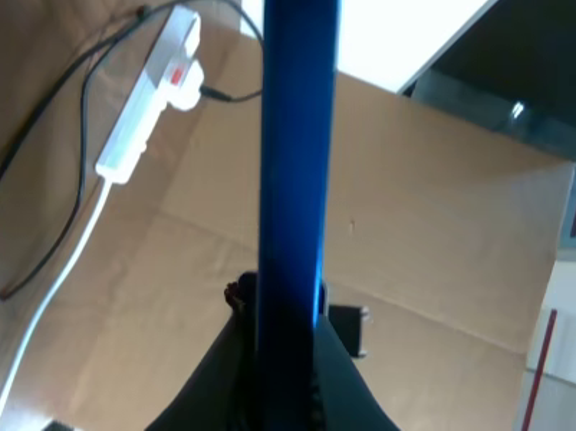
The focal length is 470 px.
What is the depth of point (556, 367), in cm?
316.8
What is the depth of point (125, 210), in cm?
68.6
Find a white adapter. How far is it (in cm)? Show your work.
Location: (171, 78)
Edge pixels: (120, 183), (200, 23)
Size in pixels = √((200 - 120)² + (183 - 23)²) = 179 px
Physical size ≈ 20.3 cm
Depth = focal length · physical size / size in pixels = 470 · 20.3 / 179 = 53.3 cm
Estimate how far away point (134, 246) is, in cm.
85.2
